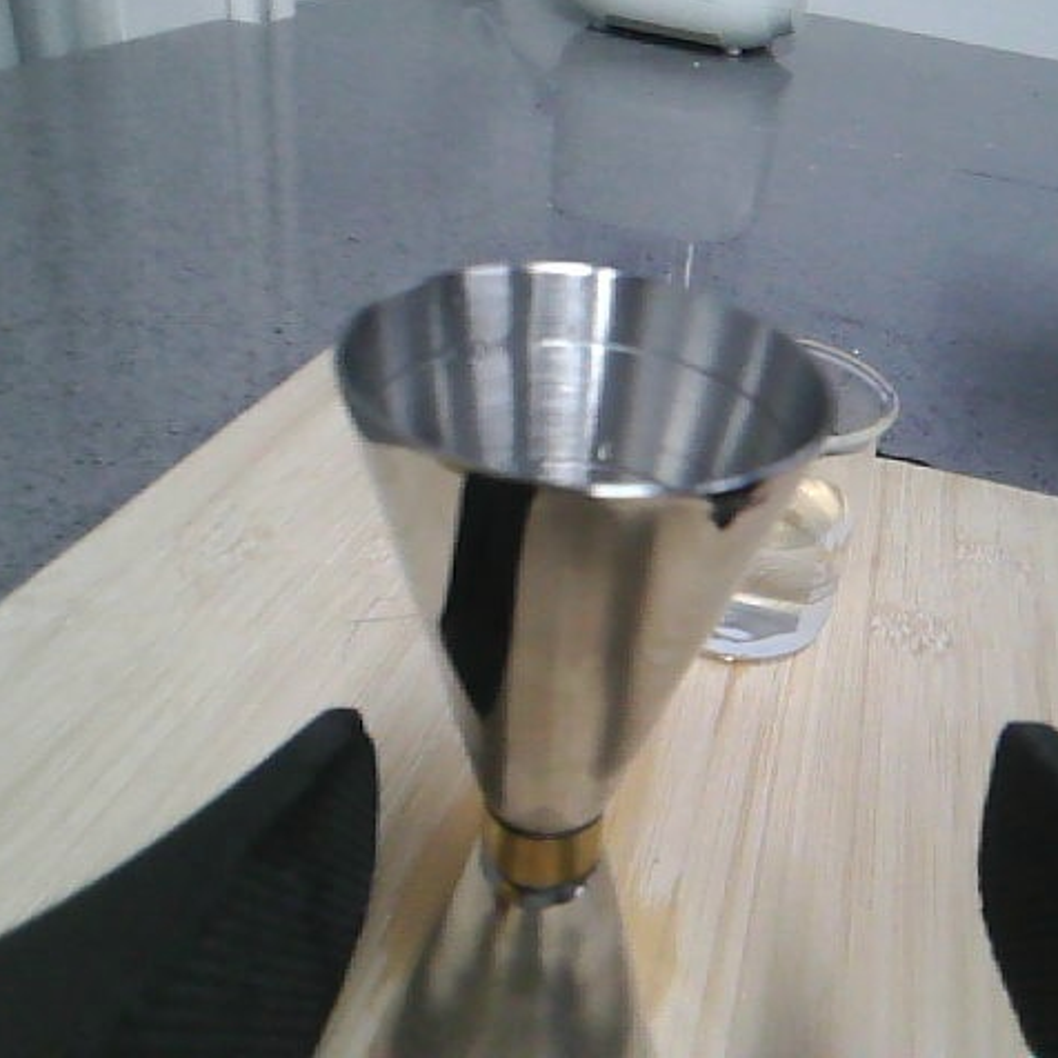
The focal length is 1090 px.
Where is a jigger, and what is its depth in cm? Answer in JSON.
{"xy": [587, 436], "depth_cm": 12.6}
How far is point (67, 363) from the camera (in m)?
0.343
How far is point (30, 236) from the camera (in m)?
0.419
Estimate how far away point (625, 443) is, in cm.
12.5
